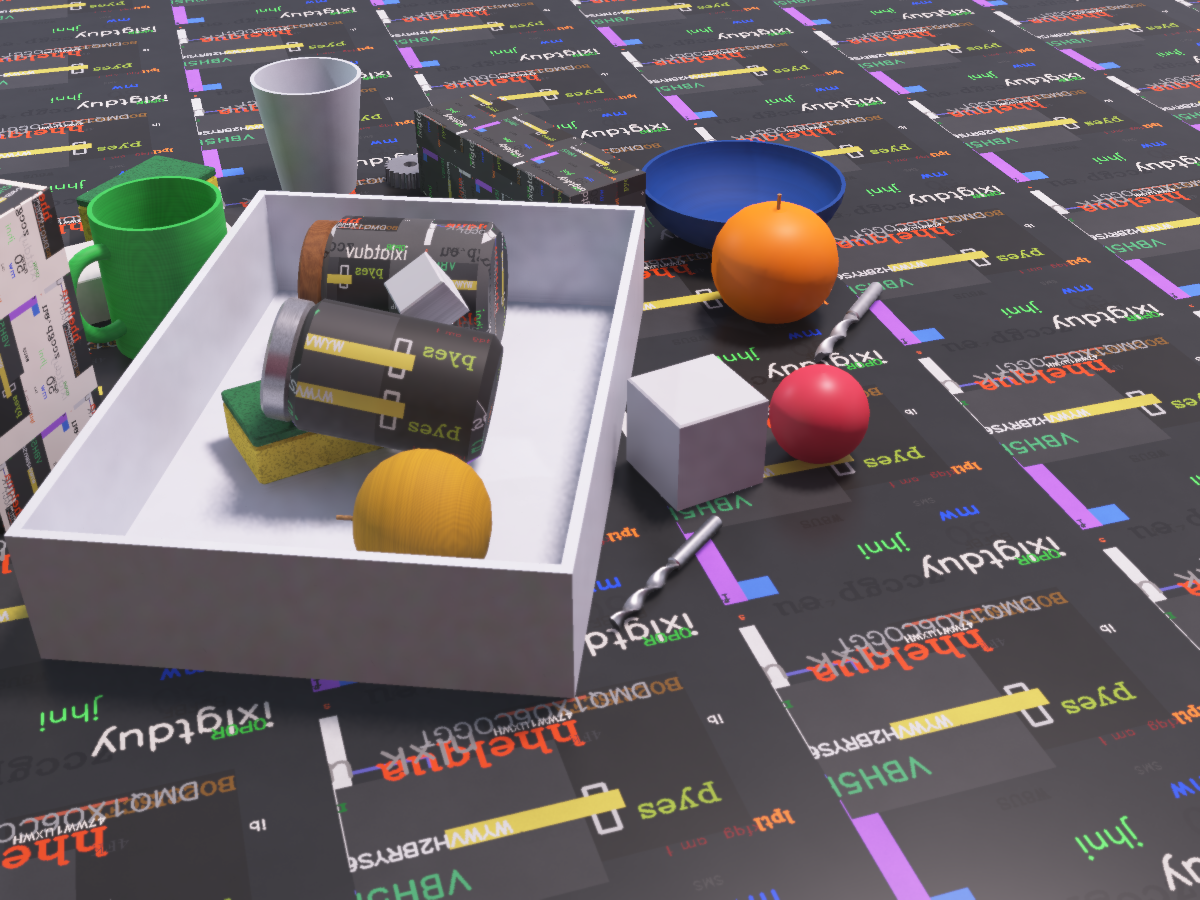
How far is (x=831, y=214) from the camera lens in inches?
40.16

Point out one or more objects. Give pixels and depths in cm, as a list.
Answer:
- bowl (735,184): 111.3 cm

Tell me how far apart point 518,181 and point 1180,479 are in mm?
483

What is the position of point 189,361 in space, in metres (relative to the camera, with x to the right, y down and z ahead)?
(-0.242, -0.052, 0.841)

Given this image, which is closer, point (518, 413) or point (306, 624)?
point (306, 624)

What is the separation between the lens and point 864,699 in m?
0.665

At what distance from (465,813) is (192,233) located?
44.0cm

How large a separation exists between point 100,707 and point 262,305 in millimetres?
371

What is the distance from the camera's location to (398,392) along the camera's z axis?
2.445 feet

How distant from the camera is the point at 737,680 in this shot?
26.60 inches

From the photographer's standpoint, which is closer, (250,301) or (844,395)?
(844,395)

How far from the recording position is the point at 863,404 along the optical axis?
798 millimetres

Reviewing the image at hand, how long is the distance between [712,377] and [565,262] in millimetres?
205

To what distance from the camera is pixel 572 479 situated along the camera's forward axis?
806 millimetres

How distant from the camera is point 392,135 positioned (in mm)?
1235

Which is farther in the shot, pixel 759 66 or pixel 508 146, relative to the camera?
pixel 759 66

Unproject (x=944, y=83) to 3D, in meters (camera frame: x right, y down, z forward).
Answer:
(0.322, -0.343, 1.334)

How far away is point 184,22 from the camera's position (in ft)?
4.896
